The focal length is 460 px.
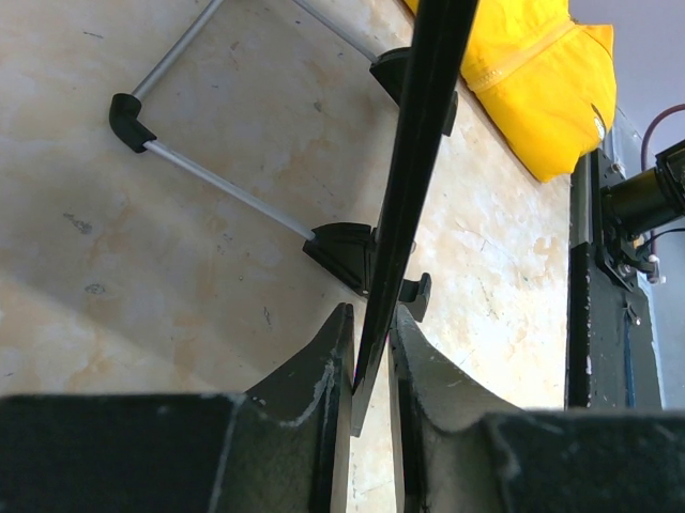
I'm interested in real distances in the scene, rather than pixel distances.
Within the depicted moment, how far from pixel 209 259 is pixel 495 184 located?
10.42 inches

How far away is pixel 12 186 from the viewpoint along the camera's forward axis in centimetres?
16.5

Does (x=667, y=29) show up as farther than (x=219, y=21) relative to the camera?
Yes

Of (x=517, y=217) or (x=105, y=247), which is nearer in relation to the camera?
(x=105, y=247)

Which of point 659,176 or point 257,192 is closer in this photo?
point 257,192

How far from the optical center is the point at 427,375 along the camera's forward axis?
0.286 feet

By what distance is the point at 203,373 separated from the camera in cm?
18.1

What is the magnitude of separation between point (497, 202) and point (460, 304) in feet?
0.392

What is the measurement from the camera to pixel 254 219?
22.1 cm

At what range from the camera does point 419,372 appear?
0.292 ft

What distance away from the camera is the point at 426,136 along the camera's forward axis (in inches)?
2.57

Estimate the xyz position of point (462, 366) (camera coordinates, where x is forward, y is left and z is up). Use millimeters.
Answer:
(273, -72, -66)

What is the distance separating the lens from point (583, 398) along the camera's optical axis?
0.336 metres

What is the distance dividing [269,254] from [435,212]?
138 millimetres

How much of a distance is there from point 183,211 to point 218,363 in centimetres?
6.6

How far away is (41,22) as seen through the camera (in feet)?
0.634

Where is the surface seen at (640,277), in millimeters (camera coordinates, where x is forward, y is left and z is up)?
(496, -335, -23)
